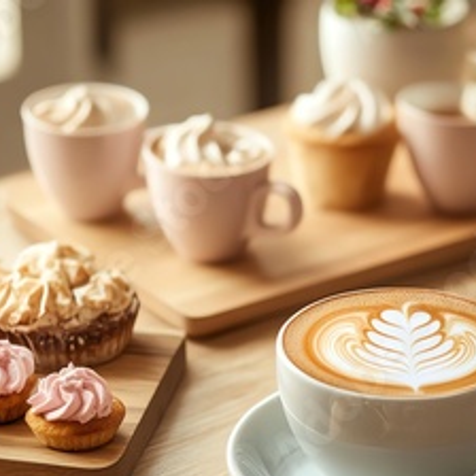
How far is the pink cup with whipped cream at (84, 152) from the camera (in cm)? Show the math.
Opposite edges: (84, 82), (84, 221)
Physical size ≈ 7.9 cm
Apparent size = 221 - 82 = 139 px
Focal length ≈ 2180 px
Depth = focal length × physical size / apparent size = 2180 × 7.9 / 139 = 123.9 cm
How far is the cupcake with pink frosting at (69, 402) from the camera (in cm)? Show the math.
Opposite edges: (26, 411), (126, 410)
Physical size ≈ 4.6 cm
Apparent size = √((126 - 26)² + (411 - 410)²) = 100 px
Depth = focal length × physical size / apparent size = 2180 × 4.6 / 100 = 100.3 cm
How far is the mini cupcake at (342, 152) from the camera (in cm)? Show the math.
Opposite edges: (342, 76), (342, 211)
Physical size ≈ 7.9 cm
Apparent size = 211 - 76 = 135 px
Depth = focal length × physical size / apparent size = 2180 × 7.9 / 135 = 127.6 cm
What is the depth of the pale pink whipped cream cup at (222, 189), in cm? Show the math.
Opposite edges: (170, 124), (232, 258)
Physical size ≈ 8.2 cm
Apparent size = √((232 - 170)² + (258 - 124)²) = 148 px
Depth = focal length × physical size / apparent size = 2180 × 8.2 / 148 = 120.8 cm
